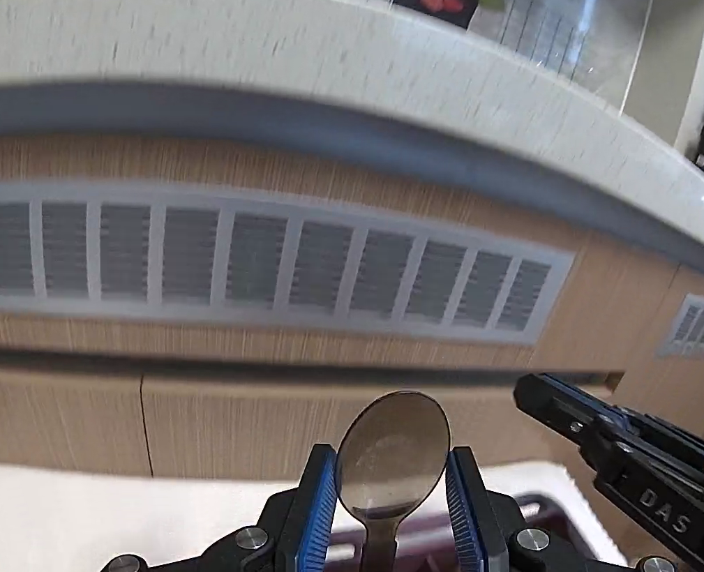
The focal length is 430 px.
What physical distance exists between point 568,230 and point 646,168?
7.6cm

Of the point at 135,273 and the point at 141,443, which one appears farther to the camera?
the point at 141,443

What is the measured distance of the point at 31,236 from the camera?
190mm

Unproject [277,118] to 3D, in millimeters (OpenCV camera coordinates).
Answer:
(-38, -85, 204)

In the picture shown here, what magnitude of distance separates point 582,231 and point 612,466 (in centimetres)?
20.9

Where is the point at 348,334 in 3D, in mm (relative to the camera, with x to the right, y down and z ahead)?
(-2, 31, 271)

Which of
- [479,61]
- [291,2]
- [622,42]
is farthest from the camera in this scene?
[622,42]

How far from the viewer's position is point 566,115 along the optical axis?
212mm

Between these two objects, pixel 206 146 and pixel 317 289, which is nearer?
pixel 206 146

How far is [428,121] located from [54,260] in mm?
213

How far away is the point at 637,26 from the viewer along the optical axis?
2.462 ft

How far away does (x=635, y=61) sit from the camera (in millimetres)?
795

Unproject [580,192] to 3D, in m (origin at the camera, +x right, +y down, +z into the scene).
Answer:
(0.156, -0.070, 0.265)

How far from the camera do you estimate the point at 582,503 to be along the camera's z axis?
0.339 metres

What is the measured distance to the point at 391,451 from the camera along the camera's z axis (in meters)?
0.134

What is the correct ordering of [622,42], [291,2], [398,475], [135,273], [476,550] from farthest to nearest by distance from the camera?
[622,42] > [135,273] > [291,2] > [398,475] > [476,550]

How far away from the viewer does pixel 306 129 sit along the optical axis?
0.690ft

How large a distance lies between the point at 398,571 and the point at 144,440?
0.659 ft

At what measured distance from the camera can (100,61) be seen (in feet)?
0.484

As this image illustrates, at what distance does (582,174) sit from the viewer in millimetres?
233

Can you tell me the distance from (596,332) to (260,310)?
28.3 cm

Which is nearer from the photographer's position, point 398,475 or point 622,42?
point 398,475

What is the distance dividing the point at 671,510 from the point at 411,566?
4.97 inches
